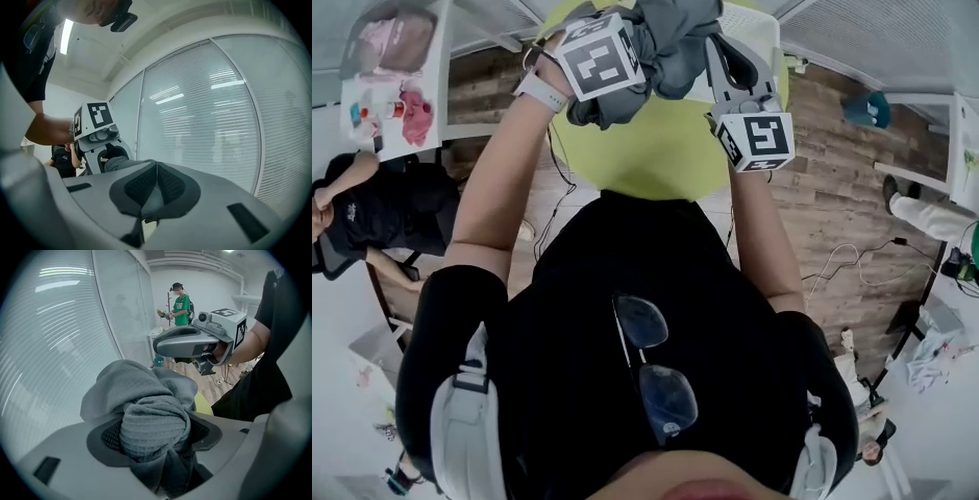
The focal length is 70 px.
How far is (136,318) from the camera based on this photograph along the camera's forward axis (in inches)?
36.27

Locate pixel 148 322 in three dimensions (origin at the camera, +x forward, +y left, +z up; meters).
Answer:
(1.482, 0.169, 1.234)

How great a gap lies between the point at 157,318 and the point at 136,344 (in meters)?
1.750

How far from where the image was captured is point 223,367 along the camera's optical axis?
168.2cm

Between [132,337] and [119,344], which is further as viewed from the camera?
[132,337]

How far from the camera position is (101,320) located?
41.5 centimetres

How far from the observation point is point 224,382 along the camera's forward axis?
136.7 cm

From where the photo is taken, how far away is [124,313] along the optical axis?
66.1 centimetres

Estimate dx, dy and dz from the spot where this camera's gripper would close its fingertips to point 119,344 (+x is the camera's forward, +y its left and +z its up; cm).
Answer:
(55.7, 38.3, 36.5)

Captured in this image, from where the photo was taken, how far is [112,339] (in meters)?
0.582

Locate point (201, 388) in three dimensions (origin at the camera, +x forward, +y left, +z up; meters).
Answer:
(1.324, -0.894, -0.243)

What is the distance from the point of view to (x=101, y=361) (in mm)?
499

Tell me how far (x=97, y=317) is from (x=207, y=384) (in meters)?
1.932

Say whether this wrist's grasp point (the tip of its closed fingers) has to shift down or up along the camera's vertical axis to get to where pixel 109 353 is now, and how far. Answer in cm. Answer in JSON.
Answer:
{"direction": "up", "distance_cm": 24.9}

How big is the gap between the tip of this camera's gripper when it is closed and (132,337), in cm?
103.1

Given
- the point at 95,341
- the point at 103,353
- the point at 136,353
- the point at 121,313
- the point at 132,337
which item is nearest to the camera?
the point at 95,341

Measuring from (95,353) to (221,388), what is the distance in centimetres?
208.5

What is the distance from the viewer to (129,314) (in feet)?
2.435

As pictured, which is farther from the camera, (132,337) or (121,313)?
(132,337)

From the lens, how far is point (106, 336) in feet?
1.660

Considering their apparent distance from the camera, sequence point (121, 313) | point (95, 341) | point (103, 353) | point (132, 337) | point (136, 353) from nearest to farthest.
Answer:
point (95, 341), point (103, 353), point (121, 313), point (132, 337), point (136, 353)

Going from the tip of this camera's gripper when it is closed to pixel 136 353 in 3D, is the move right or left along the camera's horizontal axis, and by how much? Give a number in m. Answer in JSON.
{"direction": "left", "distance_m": 0.311}

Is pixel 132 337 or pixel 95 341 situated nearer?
pixel 95 341

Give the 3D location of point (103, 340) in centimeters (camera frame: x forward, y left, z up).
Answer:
(48.3, 42.7, 28.3)

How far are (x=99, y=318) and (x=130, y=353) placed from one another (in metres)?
0.540

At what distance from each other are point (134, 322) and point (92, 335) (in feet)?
2.332

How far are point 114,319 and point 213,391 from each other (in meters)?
1.920
